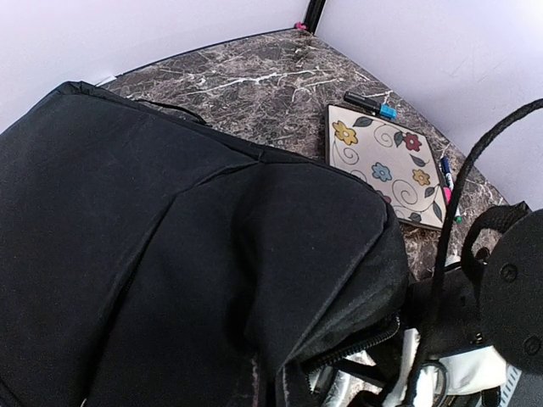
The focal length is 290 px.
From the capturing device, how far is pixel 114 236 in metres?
0.179

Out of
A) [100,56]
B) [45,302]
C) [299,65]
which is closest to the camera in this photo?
[45,302]

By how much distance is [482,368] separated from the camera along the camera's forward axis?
231mm

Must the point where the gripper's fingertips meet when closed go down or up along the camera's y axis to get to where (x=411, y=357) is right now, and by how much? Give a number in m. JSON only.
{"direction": "down", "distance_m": 0.032}

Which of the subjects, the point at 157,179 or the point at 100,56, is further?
the point at 100,56

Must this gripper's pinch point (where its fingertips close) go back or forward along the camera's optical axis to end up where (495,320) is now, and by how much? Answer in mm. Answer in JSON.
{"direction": "back", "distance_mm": 21}

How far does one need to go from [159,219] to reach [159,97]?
31.5cm

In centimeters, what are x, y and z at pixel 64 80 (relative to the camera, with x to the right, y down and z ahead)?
(-34.8, -21.4, 39.1)

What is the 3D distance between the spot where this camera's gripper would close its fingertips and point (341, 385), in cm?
22.8

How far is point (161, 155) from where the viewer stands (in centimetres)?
21.6

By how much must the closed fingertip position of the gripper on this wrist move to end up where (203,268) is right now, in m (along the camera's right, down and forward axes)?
(-0.041, -0.014, 0.085)

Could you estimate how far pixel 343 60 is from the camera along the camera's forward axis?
0.607 meters

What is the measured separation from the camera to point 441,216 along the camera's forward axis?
38.9 centimetres

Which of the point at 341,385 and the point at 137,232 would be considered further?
the point at 341,385

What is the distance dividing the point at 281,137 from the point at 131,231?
294 mm

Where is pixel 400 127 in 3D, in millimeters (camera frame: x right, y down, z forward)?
(249, -140, 478)

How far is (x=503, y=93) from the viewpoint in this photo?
0.434 meters

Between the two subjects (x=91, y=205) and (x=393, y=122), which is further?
(x=393, y=122)

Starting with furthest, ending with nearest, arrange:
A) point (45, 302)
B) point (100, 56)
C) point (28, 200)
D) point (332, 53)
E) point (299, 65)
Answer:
point (332, 53)
point (299, 65)
point (100, 56)
point (28, 200)
point (45, 302)

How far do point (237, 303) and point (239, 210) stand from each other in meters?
0.063

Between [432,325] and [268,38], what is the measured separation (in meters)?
0.652

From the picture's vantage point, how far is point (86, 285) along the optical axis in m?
0.160

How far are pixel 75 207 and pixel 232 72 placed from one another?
0.405 meters

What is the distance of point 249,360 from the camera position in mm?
83

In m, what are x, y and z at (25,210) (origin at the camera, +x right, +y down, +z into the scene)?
(-0.186, 0.005, 0.173)

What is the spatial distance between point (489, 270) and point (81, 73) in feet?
1.889

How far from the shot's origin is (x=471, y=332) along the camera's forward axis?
0.126 meters
